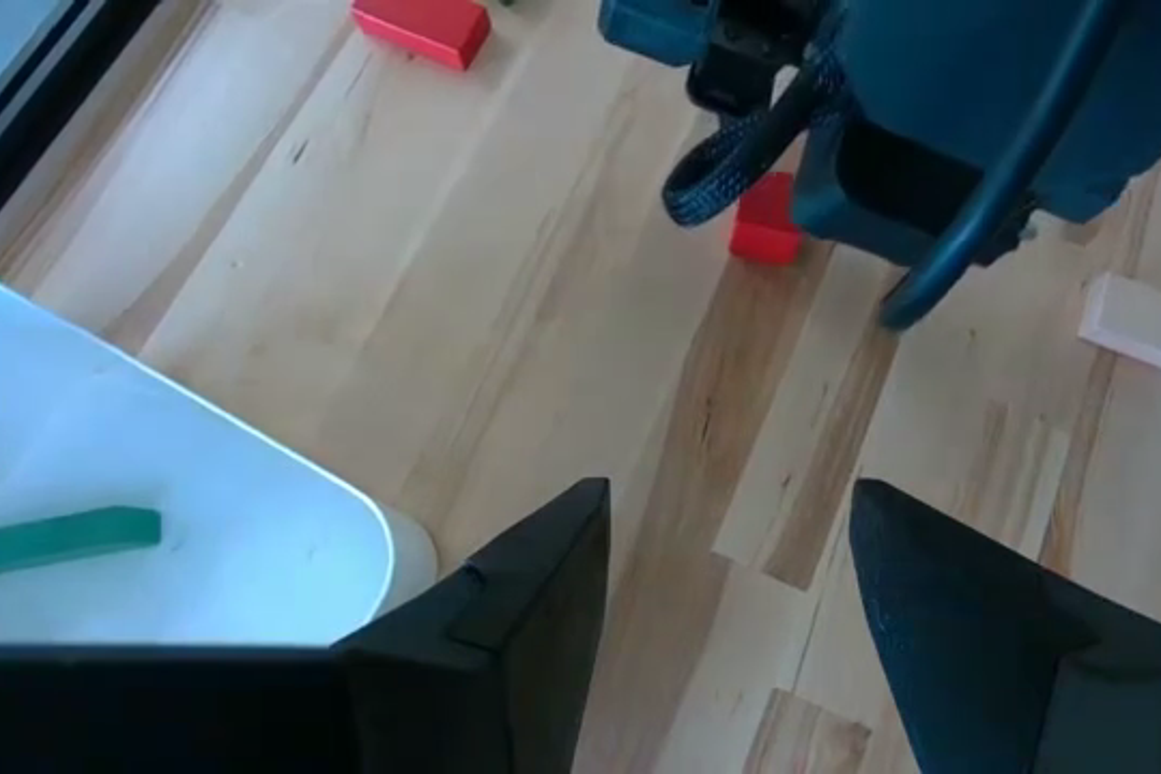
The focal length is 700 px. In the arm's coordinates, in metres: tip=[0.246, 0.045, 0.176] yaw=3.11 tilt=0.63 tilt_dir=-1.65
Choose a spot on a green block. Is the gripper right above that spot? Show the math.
Green block: at (74, 536)
Where the gripper would land: (687, 562)
Offset right in the picture ≈ -0.238 m
Offset up in the picture ≈ 0.007 m
Picture right, in the arm's axes = (cos(yaw), sin(yaw)) = (cos(3.11), sin(3.11)) = (-1.000, 0.032)
Picture up, in the arm's axes = (-sin(yaw), cos(yaw)) = (-0.032, -1.000)
Move = offset right × picture right + offset up × picture up = -0.238 × (-1.000, 0.032) + 0.007 × (-0.032, -1.000) = (0.238, -0.015) m
Target = tip + move = (0.246, 0.045) + (0.238, -0.015) = (0.484, 0.030) m
Distance to move = √(0.238² + (-0.015)²) = 0.238 m
Lined up (within 0.02 m)? 0.238 ≥ 0.02, so no
